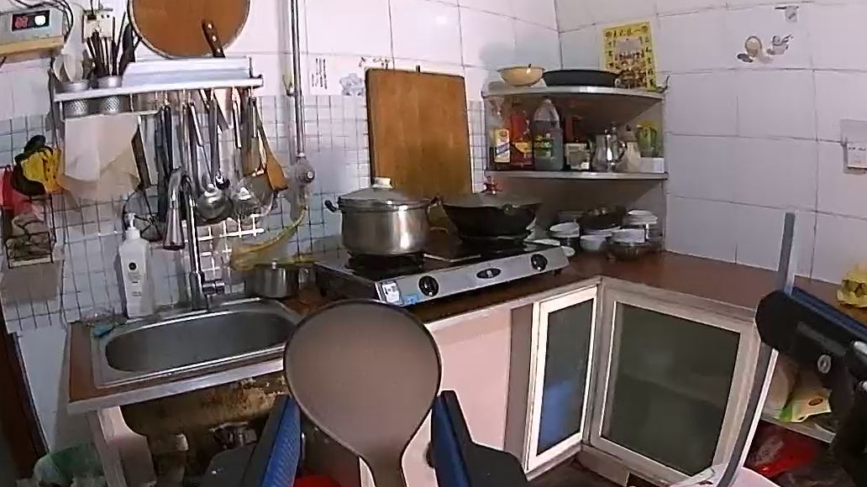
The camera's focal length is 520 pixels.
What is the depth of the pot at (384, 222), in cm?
139.1
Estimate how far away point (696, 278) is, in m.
1.459
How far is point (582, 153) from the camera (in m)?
1.845
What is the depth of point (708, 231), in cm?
170.5
